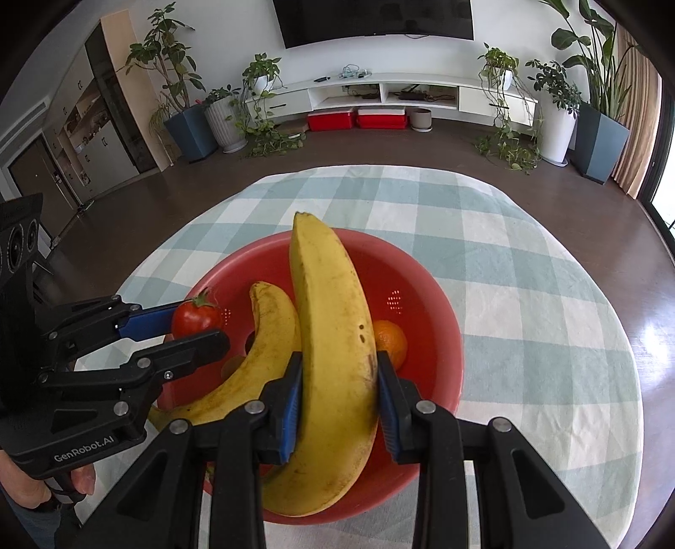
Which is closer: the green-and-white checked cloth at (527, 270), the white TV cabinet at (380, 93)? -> the green-and-white checked cloth
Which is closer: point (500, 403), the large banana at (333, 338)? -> the large banana at (333, 338)
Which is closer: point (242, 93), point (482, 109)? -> point (482, 109)
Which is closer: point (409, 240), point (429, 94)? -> point (409, 240)
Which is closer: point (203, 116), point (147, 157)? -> point (203, 116)
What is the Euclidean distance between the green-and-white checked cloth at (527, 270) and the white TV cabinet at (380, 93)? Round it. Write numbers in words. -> one hundred seventy-one centimetres
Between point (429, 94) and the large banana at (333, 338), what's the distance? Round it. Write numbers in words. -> two hundred three centimetres
